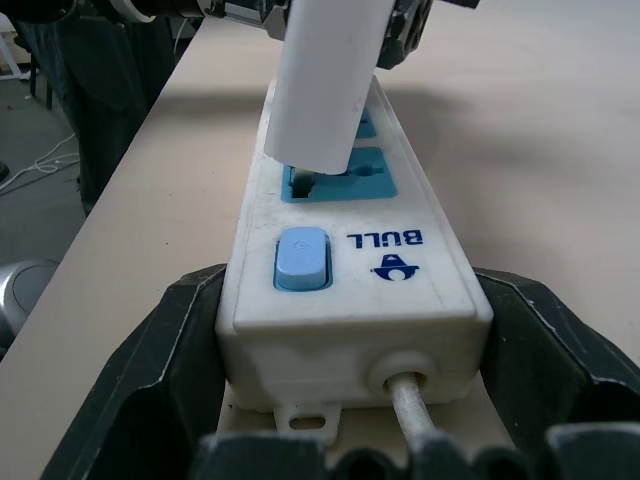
**Question:** How far off is the switch at 301,258 from whoever took this picture? A rough figure will do.
**Answer:** That's 0.08 m.

**Question:** Guess how far the blue socket at 340,184 is from the lens. A rough figure will do.
**Answer:** Estimated at 0.11 m.

**Question:** How far is the switch at 301,258 located from the blue socket at 340,184? A rough figure will do.
**Answer:** Estimated: 0.04 m.

